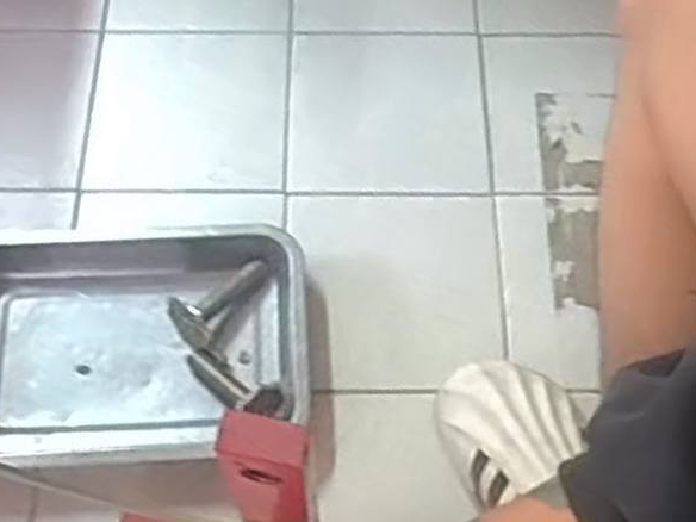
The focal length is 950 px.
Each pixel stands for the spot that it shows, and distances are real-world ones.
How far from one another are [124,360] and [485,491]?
0.348m

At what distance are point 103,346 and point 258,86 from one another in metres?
0.349

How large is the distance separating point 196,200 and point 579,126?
0.401m

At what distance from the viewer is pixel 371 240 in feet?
3.022

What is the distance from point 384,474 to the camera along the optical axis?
81.3cm

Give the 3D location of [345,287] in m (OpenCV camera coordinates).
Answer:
(-0.003, 0.026, 0.908)

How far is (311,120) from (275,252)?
0.218 m

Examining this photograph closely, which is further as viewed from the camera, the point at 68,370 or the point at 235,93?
the point at 235,93

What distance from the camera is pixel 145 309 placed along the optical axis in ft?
2.910

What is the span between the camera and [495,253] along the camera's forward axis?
2.999 ft

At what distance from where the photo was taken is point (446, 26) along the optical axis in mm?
1070

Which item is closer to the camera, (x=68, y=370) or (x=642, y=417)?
(x=642, y=417)

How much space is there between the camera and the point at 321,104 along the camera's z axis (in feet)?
3.440

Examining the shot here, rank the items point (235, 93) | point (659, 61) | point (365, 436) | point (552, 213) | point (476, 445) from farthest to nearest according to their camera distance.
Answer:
point (235, 93) → point (552, 213) → point (365, 436) → point (476, 445) → point (659, 61)

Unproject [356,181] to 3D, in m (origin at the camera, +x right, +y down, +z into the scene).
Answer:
(0.010, -0.086, 1.030)

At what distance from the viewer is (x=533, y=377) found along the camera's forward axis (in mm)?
795

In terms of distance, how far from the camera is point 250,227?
0.879m

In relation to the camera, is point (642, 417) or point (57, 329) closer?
point (642, 417)

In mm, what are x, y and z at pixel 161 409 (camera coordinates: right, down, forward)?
(-166, 132, 842)

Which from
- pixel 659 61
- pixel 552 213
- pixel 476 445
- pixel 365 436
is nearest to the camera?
pixel 659 61

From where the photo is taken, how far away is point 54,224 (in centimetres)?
94.2

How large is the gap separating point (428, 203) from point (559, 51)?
25.2cm

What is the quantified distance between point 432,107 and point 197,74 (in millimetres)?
262
